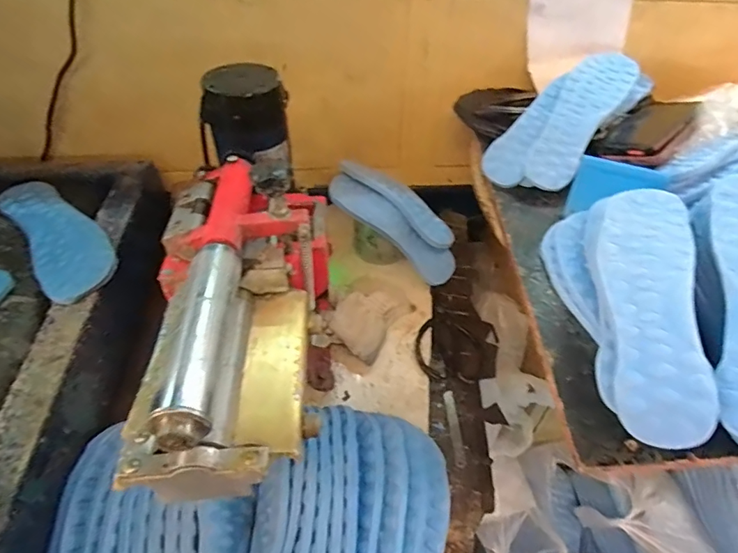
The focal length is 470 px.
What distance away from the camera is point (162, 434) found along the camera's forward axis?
294 mm

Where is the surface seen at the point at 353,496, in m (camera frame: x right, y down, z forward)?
(-0.013, 0.212, 0.455)

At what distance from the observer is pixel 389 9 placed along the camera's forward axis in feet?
2.074

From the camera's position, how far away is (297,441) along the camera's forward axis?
345 millimetres

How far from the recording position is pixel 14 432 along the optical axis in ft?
1.457

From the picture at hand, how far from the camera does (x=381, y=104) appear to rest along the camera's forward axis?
2.383 feet

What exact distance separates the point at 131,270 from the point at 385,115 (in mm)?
422

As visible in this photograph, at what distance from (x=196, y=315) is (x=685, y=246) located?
40.5cm

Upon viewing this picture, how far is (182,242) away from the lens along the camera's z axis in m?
0.440

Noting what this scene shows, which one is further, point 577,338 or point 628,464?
point 577,338

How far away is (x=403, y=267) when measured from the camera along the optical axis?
2.404 ft

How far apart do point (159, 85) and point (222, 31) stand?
0.136 metres

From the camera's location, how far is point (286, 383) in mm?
377

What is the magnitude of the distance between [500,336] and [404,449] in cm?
26.3

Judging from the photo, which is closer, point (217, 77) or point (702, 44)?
point (217, 77)

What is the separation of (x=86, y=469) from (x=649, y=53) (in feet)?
2.901

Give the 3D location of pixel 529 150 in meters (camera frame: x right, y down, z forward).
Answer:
(0.200, -0.156, 0.570)

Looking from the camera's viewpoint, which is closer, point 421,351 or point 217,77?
point 217,77

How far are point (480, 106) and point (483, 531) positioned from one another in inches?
24.35

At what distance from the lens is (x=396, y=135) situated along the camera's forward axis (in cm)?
75.8

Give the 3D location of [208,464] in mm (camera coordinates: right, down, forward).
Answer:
(-107, 126, 324)

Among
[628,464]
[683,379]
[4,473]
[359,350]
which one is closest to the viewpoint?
[683,379]

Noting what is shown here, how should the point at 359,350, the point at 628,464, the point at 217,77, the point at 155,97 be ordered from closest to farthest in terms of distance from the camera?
the point at 628,464 → the point at 217,77 → the point at 359,350 → the point at 155,97
